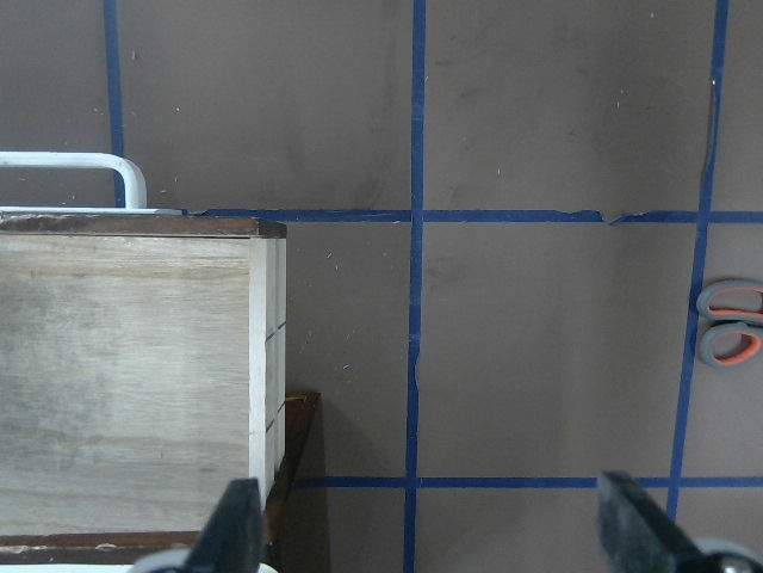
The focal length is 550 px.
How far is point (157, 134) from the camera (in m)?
0.45
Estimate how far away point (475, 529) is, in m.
0.51
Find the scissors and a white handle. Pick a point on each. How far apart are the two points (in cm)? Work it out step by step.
Scissors: pixel (743, 322), depth: about 46.8 cm
White handle: pixel (131, 173), depth: about 30.6 cm
Difference in the image plane: about 45.4 cm
Depth difference = 46.8 - 30.6 = 16.2 cm
Straight-line distance = sqrt(difference in the image plane^2 + depth difference^2) = sqrt(45.4^2 + 16.2^2) = 48.2 cm
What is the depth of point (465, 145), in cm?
44.9
